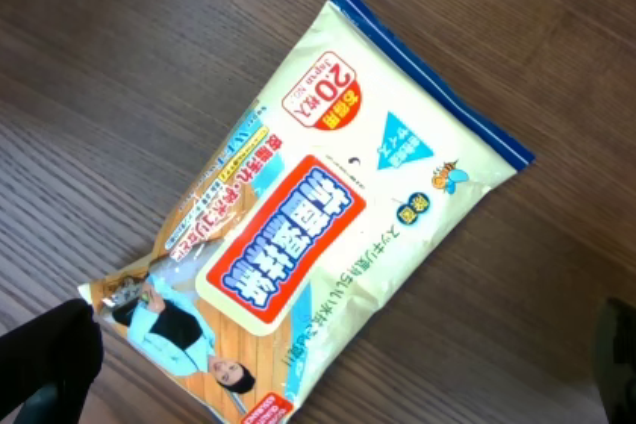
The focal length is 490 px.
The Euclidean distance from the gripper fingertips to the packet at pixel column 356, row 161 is 16.2 centimetres.
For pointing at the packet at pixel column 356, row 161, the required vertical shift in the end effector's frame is down.
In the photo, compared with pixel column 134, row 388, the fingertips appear higher.
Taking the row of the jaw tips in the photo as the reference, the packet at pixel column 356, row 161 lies above it.
